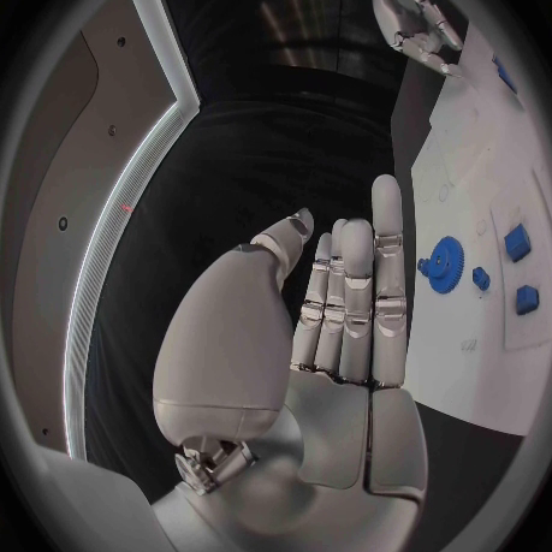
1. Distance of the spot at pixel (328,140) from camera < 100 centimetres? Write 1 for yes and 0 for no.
1
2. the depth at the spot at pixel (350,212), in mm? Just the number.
622
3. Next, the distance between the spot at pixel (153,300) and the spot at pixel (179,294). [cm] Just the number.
20.4
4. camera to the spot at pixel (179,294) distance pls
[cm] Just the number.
68.9
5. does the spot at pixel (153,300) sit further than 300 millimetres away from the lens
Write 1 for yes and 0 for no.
1
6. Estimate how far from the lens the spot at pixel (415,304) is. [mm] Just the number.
214
